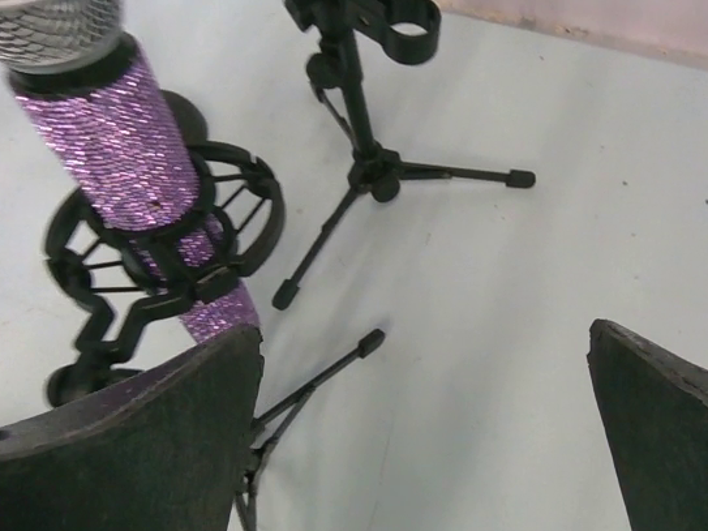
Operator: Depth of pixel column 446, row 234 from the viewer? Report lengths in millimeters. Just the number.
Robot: 418
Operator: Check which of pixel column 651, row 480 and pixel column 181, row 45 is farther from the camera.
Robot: pixel column 181, row 45
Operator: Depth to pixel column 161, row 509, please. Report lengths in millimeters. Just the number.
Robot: 97
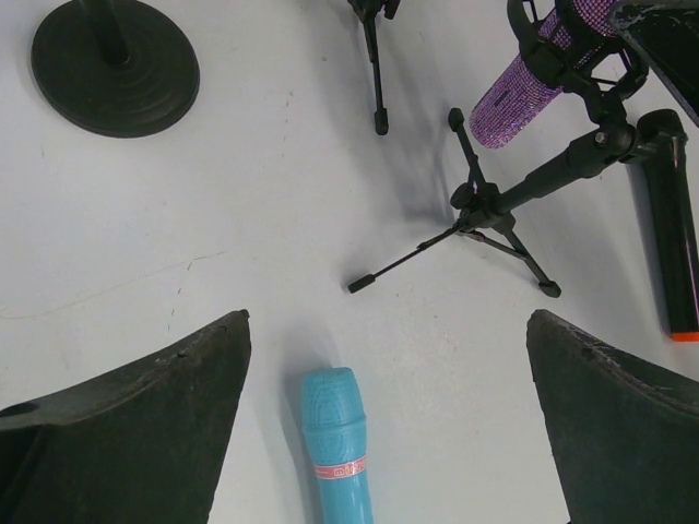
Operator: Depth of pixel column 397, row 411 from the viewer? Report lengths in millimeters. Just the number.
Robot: 373
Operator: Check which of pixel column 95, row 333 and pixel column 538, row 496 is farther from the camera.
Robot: pixel column 538, row 496
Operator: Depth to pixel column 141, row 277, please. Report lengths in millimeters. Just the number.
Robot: 348
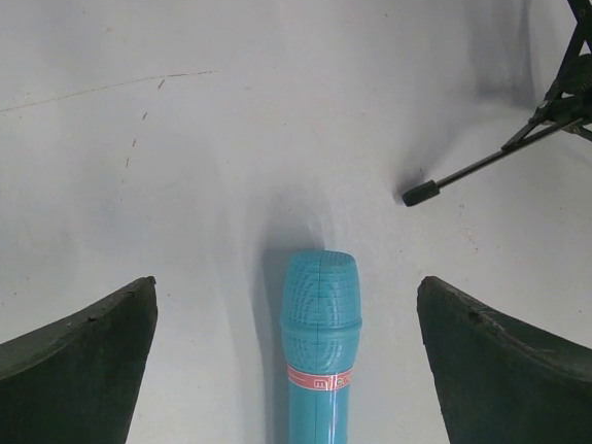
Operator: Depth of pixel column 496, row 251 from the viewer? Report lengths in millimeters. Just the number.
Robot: 299
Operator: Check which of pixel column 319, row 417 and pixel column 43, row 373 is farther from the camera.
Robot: pixel column 319, row 417
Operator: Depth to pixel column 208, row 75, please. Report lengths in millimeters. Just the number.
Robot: 245
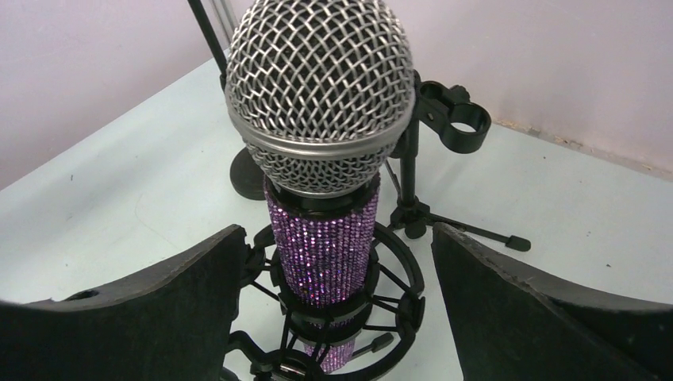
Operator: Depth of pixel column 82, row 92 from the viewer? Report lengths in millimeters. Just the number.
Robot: 624
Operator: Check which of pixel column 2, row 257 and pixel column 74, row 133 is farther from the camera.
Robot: pixel column 74, row 133
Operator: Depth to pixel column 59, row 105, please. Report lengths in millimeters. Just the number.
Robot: 607
